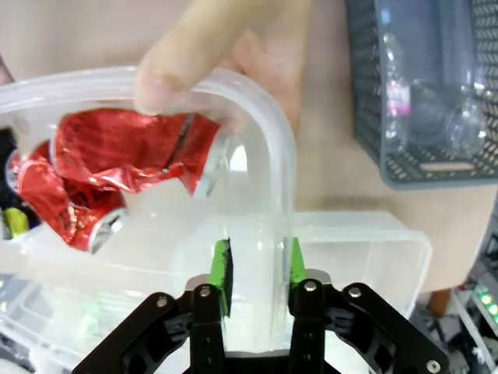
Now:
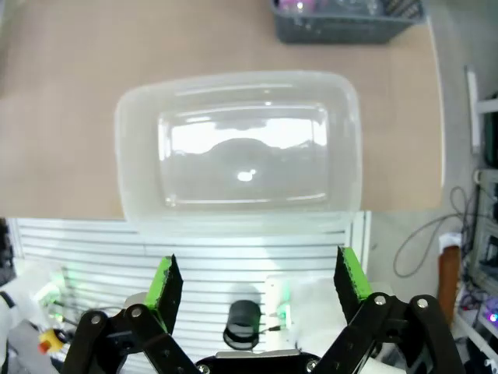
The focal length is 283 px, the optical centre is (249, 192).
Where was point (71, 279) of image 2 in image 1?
[107, 311]
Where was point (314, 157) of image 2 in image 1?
[368, 260]
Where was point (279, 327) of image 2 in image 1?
hidden
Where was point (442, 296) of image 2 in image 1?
hidden
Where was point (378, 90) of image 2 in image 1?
[442, 196]
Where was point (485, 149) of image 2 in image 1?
out of view
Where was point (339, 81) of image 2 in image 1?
[419, 237]
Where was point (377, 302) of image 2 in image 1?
on the gripper
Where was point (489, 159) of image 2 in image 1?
out of view
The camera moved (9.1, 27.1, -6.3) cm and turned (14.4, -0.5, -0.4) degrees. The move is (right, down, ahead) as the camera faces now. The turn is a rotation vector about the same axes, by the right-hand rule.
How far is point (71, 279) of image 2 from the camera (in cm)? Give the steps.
Match in image 1: (107, 311)
Lens distortion: too large to triangulate
Depth by eye ≈ 67.7 cm
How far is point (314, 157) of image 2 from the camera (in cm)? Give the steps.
Match in image 1: (368, 260)
Lens distortion: too large to triangulate
Depth by eye ≈ 44.5 cm
